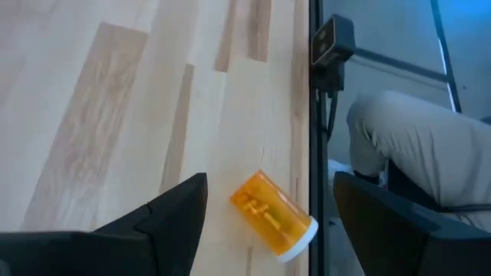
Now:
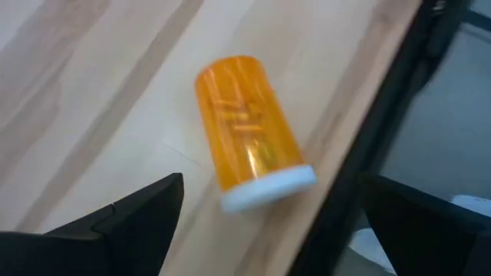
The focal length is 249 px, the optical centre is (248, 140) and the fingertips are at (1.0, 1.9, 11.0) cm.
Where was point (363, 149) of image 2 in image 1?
[316, 194]
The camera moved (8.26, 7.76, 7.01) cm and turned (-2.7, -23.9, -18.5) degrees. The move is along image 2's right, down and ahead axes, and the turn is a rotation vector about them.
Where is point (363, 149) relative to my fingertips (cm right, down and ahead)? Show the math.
In image 1: (316, 194)
Lens distortion: small
Without the rotation = (316, 194) rotated by (2.7, 23.9, 18.5) degrees = (421, 234)
Shift in y = 234 - 149 = 85 px
Pixels from centre = 234 - 140 = 94 px
Depth = (focal length · move down - pixels from centre · move ahead) / shift = (249 · 7.76 - 94 · 7.01) / 85 = (1932.24 - 658.94) / 85 = 1273.3 / 85 = 15.0 cm
Right of the camera = (x - centre x) · depth / focal length = (363 - 248) · 15.0 / 249 = 6.9 cm
Down from the camera = (y - centre y) · depth / focal length = (149 - 140) · 15.0 / 249 = 0.5 cm
Offset = (right, down, depth) - fingertips = (6.9, 0.5, 15.0) - (1.0, 1.9, 11.0) = (5.9, -1.4, 4.0) cm
Would closing now pinch that exact spot? no
